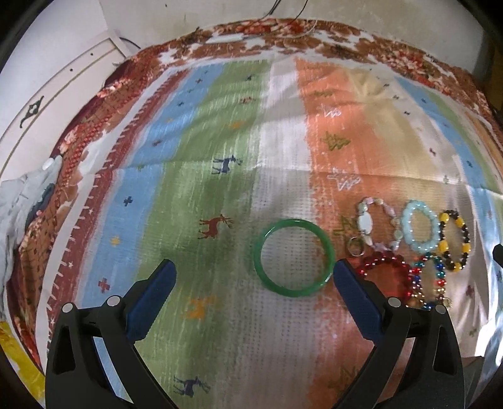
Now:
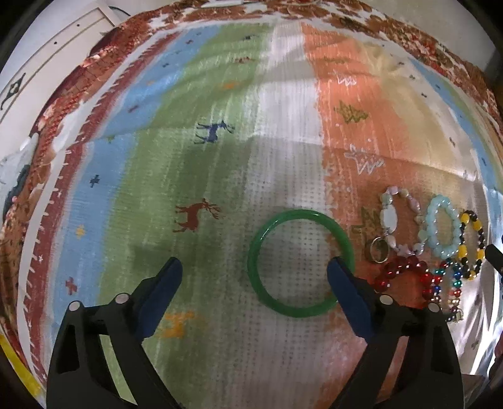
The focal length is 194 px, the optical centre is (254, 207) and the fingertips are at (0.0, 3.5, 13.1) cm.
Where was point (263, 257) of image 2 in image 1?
[265, 254]
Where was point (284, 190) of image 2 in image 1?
[280, 206]
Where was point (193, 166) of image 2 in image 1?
[211, 191]
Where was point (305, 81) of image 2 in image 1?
[296, 117]
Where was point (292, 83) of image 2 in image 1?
[286, 121]
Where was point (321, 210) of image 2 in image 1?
[308, 219]
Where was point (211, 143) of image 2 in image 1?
[225, 174]
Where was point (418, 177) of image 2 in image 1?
[394, 187]
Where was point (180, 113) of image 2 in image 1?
[199, 149]
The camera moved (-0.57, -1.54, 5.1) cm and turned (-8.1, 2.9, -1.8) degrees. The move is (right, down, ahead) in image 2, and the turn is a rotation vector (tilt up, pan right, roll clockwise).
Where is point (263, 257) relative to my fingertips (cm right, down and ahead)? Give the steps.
Same point in image 1: (265, 254)
Lens distortion: small
Without the rotation = (265, 254) rotated by (8.1, -2.9, 1.8) degrees = (254, 226)
Disparity in y = 226 - 257 = -31 px
Pixels from centre = 226 - 207 = 19 px
Depth = (focal length * move down - pixels from centre * move ahead) / disparity = (194 * (-1.54) - 19 * 5.1) / (-31) = (-298.76 - 96.9) / (-31) = -395.66 / (-31) = 12.8 cm
Right of the camera = (x - centre x) * depth / focal length = (263 - 254) * 12.8 / 194 = 0.6 cm
Down from the camera = (y - centre y) * depth / focal length = (257 - 207) * 12.8 / 194 = 3.3 cm
From the fingertips = (right, down, depth) - fingertips = (0.6, 3.3, 12.8) - (0.0, 3.5, 13.1) = (0.6, -0.2, -0.3) cm
Between the fingers? yes
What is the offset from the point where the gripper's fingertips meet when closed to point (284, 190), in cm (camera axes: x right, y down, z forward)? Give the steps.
Same point in image 1: (280, 206)
Lens distortion: small
Without the rotation = (280, 206) rotated by (8.1, -2.9, 1.8) degrees = (271, 179)
Disparity in x = 271 - 284 = -13 px
Pixels from centre = 271 - 254 = 17 px
Depth = (focal length * move right - pixels from centre * move ahead) / disparity = (194 * (-0.57) - 17 * 5.1) / (-13) = (-110.58 - 86.7) / (-13) = -197.28 / (-13) = 15.2 cm
Right of the camera = (x - centre x) * depth / focal length = (284 - 254) * 15.2 / 194 = 2.4 cm
Down from the camera = (y - centre y) * depth / focal length = (190 - 207) * 15.2 / 194 = -1.3 cm
From the fingertips = (right, down, depth) - fingertips = (2.4, -1.3, 15.2) - (0.0, 3.5, 13.1) = (2.4, -4.8, 2.1) cm
Between the fingers? no
